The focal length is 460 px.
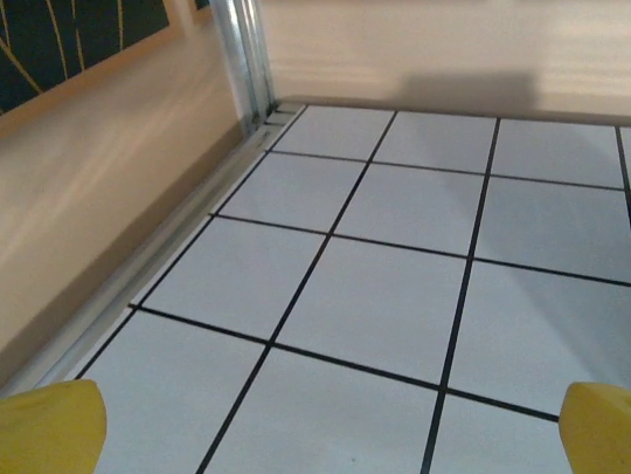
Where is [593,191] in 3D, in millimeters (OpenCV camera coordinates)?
(207, -34, 339)

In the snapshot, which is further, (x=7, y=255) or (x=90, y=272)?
(x=90, y=272)

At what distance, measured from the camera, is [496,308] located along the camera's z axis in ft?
0.885

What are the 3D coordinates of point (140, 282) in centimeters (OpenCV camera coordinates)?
(-12.2, 3.2, 32.5)

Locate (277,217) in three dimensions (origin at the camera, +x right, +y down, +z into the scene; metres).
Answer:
(-0.030, -0.015, 0.362)

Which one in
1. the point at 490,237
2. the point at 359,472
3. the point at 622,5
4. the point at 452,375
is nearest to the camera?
the point at 359,472

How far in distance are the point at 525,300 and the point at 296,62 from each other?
37.4 centimetres

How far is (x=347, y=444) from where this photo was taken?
8.64 inches

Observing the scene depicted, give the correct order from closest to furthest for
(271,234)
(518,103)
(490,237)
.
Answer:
(490,237) < (271,234) < (518,103)

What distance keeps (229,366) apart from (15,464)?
0.639ft

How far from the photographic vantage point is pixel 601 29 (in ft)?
1.292

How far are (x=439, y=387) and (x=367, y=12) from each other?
376 mm

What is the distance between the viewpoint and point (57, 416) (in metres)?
0.080

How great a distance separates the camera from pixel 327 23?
1.583 feet

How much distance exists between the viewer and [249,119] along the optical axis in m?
0.550

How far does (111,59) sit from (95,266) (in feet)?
0.555

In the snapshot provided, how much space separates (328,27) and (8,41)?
0.297 meters

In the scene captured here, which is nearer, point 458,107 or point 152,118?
point 152,118

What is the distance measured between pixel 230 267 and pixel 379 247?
0.104 metres

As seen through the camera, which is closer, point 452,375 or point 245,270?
point 452,375

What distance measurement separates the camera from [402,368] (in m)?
0.247

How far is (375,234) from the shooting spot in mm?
332

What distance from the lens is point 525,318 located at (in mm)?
261
